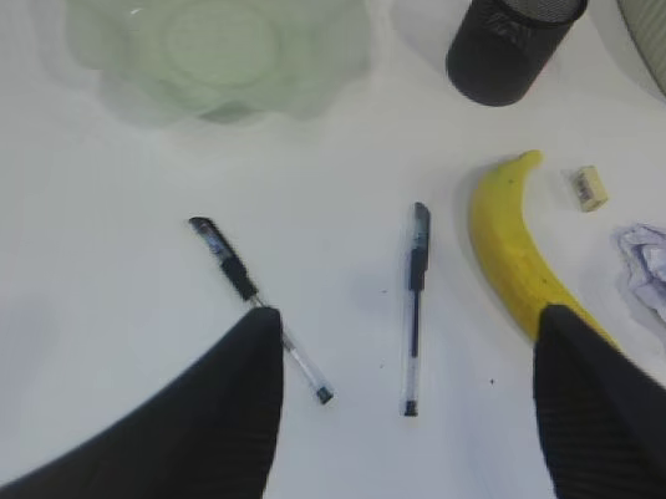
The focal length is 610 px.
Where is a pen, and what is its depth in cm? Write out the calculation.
Pixel: (418, 259)
Edges: (408, 416), (423, 204)
Apparent size = sqrt((423 - 408)^2 + (416 - 204)^2) = 213 px
True size: about 15.0 cm
Depth = focal length * true size / apparent size = 610 * 15.0 / 213 = 43.0 cm
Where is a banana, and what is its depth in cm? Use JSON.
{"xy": [518, 271], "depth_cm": 42.0}
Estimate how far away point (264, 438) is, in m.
0.105
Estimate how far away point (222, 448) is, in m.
0.082
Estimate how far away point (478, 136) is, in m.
0.513
